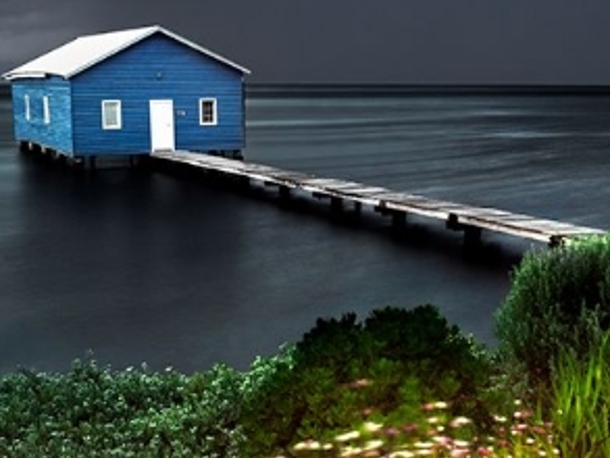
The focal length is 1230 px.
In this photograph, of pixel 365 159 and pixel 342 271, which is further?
pixel 365 159

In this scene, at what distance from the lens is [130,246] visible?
3543 cm

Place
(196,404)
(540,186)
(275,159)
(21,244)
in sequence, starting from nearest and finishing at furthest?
(196,404), (21,244), (540,186), (275,159)

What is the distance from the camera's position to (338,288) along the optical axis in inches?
1146

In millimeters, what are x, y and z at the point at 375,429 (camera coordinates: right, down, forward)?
(459, 1303, 7893)

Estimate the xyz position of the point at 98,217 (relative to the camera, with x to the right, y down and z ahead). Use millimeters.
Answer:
(-6872, -370, 41292)

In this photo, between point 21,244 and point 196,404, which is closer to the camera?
point 196,404

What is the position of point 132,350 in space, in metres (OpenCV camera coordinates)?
(-3.20, 2.26, 22.80)

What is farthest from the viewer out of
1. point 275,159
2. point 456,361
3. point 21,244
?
point 275,159

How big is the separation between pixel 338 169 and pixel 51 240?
103ft

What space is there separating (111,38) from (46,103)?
5.12 m

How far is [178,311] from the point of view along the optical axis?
2700cm

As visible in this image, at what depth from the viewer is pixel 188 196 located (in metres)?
45.8

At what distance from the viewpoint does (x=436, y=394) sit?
8.62 metres

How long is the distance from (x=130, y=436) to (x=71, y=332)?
13.4 m

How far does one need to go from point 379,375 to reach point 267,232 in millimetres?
28891

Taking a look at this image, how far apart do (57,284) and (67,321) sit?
4.84 meters

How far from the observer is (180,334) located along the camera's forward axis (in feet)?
80.7

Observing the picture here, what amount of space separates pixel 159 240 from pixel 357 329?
1055 inches

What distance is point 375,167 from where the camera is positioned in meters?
69.0

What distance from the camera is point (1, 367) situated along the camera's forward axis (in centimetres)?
2152

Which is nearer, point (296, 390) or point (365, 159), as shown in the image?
point (296, 390)

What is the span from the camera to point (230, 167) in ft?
157
